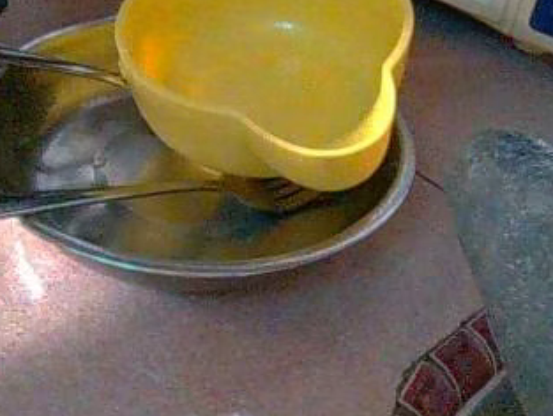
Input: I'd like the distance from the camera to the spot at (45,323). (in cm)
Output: Depth: 21.6 centimeters.
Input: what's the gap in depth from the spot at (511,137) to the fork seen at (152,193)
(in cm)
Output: Around 15.6 centimeters, I think.
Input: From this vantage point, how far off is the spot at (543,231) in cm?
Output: I'd estimate 8.3 centimeters.
